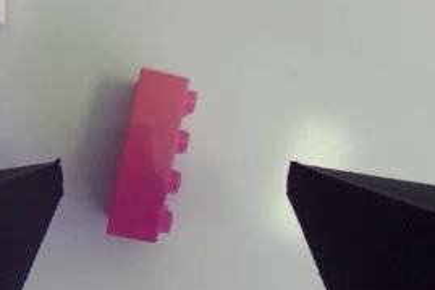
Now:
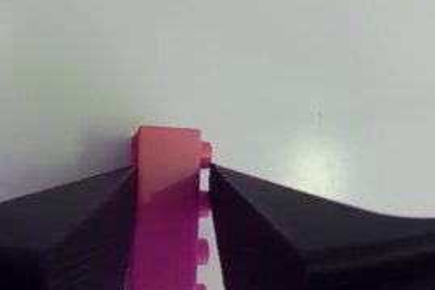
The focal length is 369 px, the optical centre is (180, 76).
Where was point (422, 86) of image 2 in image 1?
[403, 58]
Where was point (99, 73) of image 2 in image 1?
[106, 28]
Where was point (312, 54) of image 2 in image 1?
[297, 20]
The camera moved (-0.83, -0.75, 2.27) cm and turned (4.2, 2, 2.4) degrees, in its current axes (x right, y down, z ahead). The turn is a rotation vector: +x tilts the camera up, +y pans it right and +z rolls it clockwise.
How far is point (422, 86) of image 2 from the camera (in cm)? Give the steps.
Same point in image 1: (403, 58)
Lens distortion: too large to triangulate
Depth ≈ 17.0 cm
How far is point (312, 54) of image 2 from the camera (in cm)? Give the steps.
Same point in image 1: (297, 20)
Lens distortion: too large to triangulate
Depth ≈ 16.2 cm
